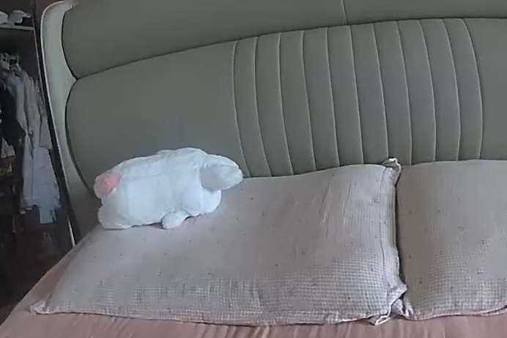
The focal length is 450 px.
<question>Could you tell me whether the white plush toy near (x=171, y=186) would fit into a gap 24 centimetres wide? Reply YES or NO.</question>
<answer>YES.</answer>
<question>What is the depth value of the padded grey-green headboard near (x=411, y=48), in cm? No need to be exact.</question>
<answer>85</answer>
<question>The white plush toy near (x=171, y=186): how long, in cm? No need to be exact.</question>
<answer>30</answer>
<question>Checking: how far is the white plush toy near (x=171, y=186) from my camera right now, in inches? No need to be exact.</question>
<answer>36</answer>
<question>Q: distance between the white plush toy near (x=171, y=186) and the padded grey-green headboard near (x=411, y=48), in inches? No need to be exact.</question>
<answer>23</answer>
